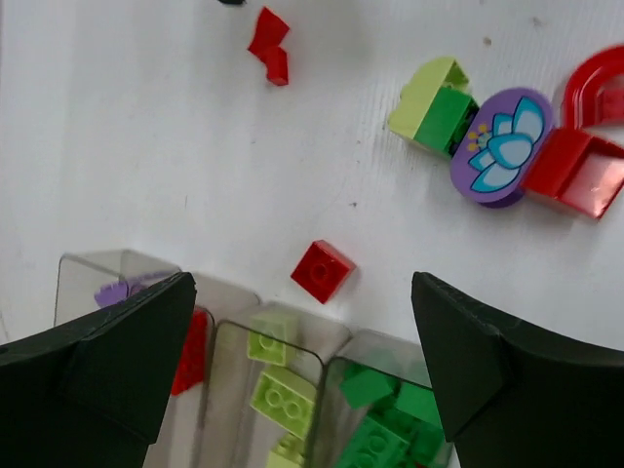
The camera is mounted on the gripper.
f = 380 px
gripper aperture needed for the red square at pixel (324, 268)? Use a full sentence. The real width of the red square at pixel (324, 268) is roughly 3.3 centimetres.
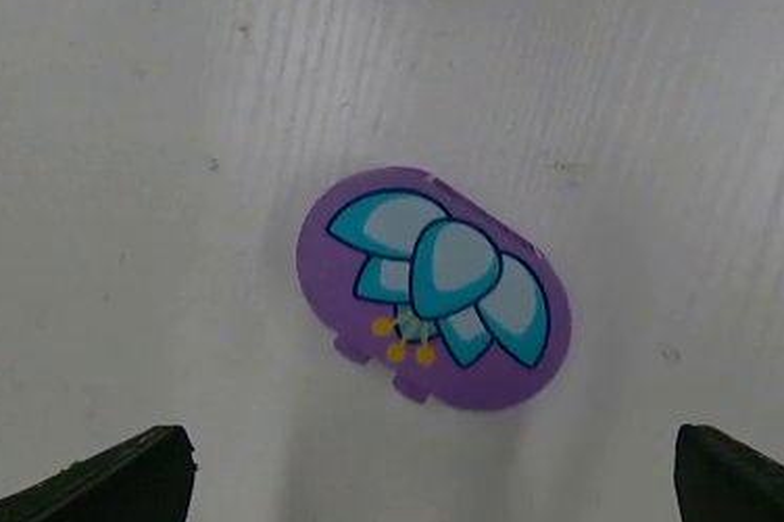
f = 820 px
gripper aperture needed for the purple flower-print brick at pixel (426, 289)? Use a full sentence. The real width of the purple flower-print brick at pixel (426, 289) is roughly 3.9 centimetres.
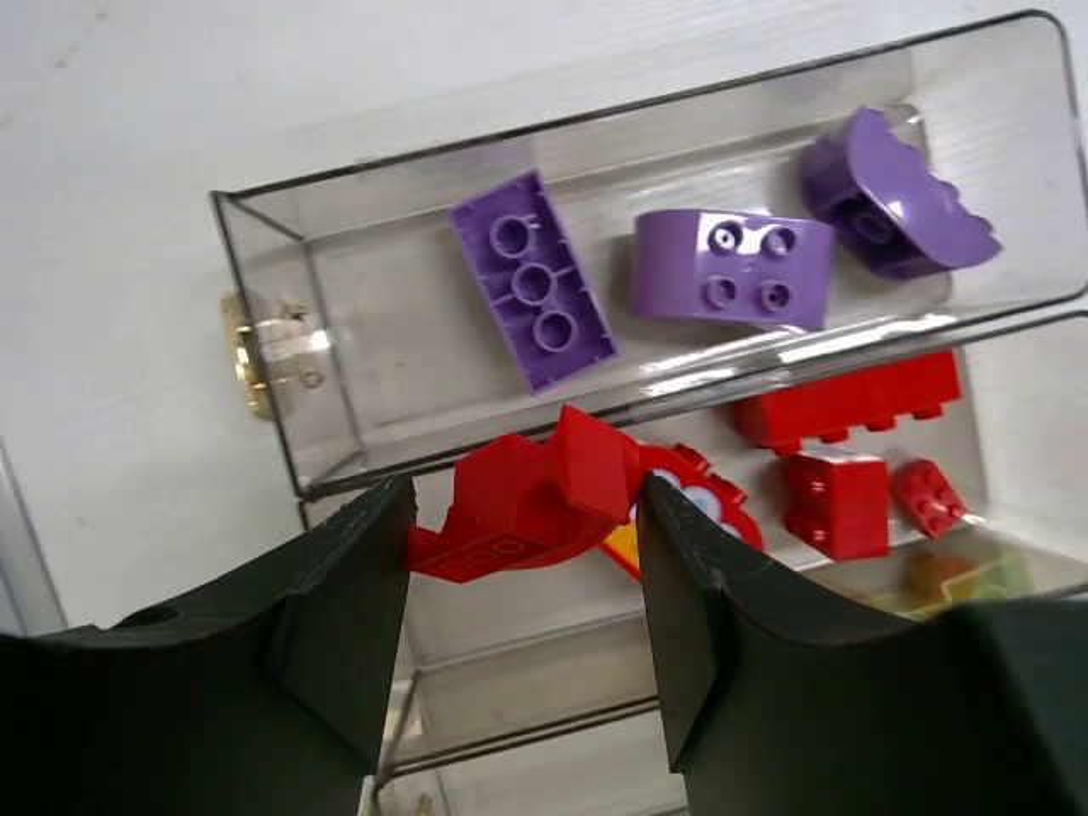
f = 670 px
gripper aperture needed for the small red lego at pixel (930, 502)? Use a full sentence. The real width of the small red lego at pixel (930, 502) is roughly 1.8 centimetres.
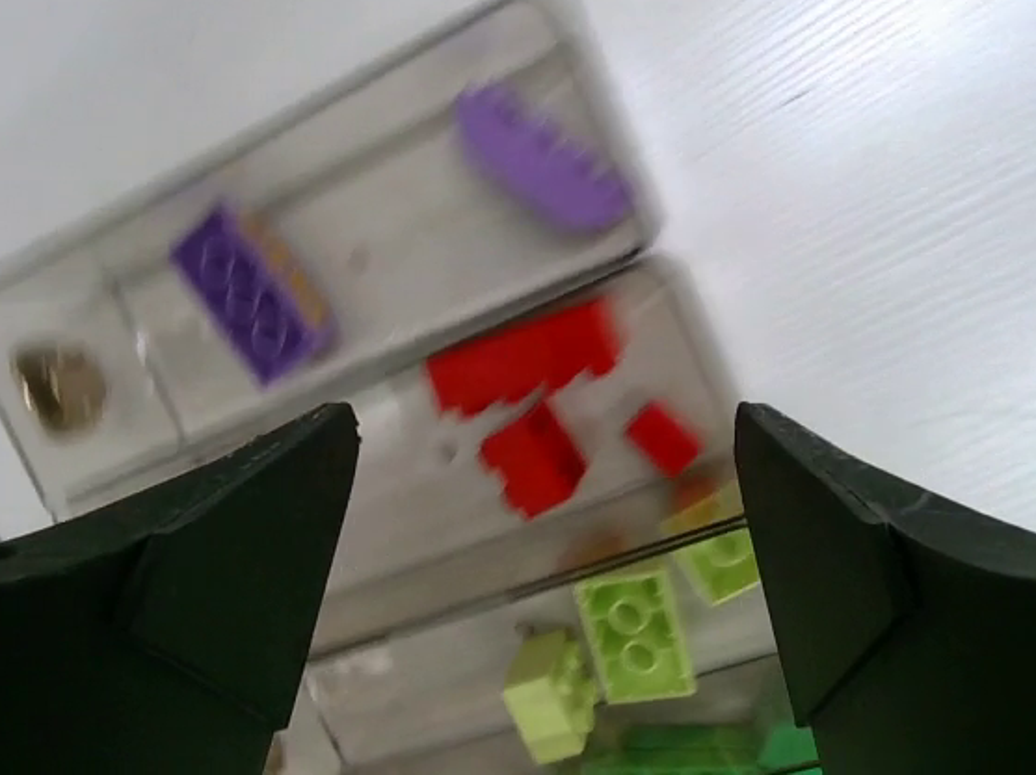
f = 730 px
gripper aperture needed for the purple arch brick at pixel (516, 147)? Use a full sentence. The real width of the purple arch brick at pixel (516, 147) is roughly 2.4 centimetres.
